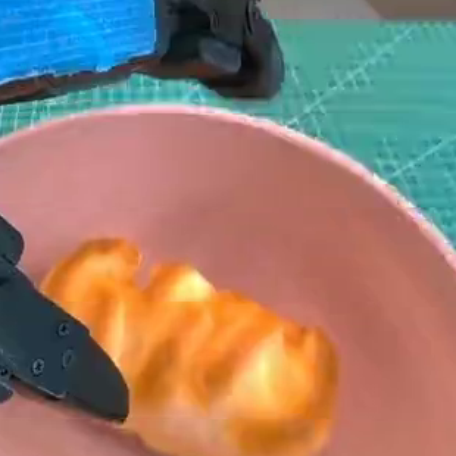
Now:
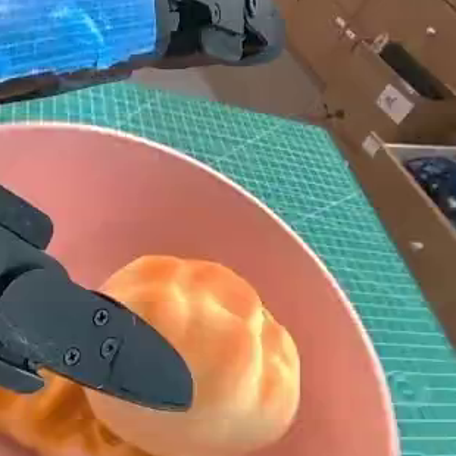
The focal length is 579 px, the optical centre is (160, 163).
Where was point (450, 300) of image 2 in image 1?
out of view
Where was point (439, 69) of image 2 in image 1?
out of view
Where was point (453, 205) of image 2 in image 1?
out of view
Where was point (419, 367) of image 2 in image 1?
out of view
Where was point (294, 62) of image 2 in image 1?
out of view
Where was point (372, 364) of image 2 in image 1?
out of view
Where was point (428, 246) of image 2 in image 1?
out of view
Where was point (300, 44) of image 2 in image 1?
out of view
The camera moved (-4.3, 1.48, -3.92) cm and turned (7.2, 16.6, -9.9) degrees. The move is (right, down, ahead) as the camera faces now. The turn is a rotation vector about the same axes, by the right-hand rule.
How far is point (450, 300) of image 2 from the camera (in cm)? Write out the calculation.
Match in image 1: out of view, so can't triangulate
Estimated depth: about 133.7 cm
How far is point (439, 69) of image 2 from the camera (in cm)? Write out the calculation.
Match in image 1: out of view, so can't triangulate
Estimated depth: about 177.0 cm
